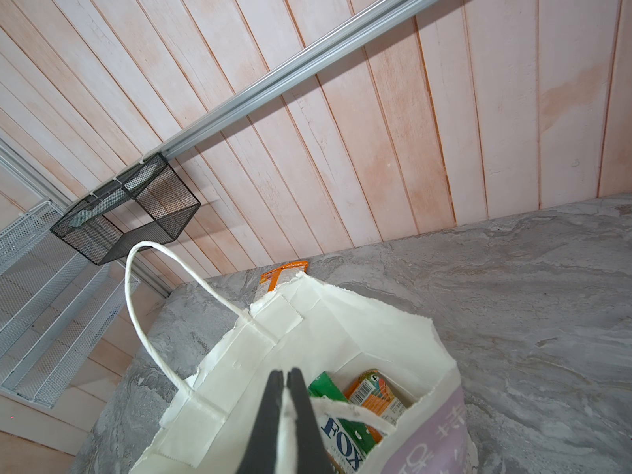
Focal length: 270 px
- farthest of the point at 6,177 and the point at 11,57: the point at 6,177
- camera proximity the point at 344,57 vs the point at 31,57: the point at 344,57
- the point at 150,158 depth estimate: 48.2 cm
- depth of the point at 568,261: 42.0 cm
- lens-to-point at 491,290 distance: 43.9 cm
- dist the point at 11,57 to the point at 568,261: 104.7 cm
